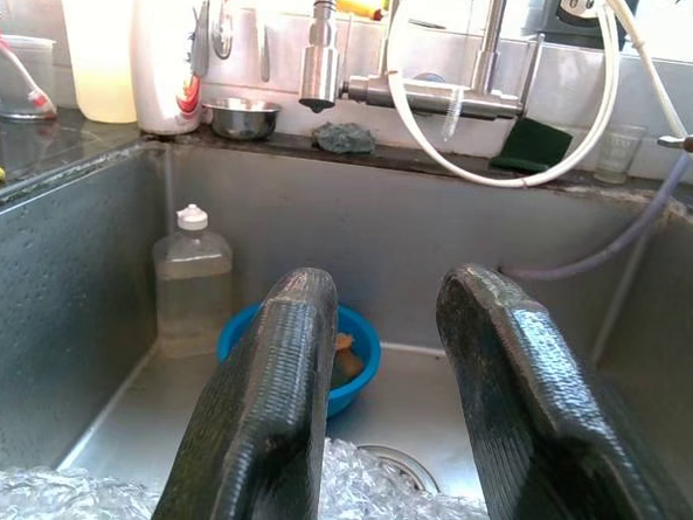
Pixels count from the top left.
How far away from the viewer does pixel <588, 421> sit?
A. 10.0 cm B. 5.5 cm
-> B
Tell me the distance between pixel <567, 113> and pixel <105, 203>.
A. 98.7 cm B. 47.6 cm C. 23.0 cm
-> B
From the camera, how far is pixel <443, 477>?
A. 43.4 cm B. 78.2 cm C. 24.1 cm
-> A
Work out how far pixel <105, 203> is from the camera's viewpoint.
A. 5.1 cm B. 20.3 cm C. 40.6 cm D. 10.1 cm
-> C
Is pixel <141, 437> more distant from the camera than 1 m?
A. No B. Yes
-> A
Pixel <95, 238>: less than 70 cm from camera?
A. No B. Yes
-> B
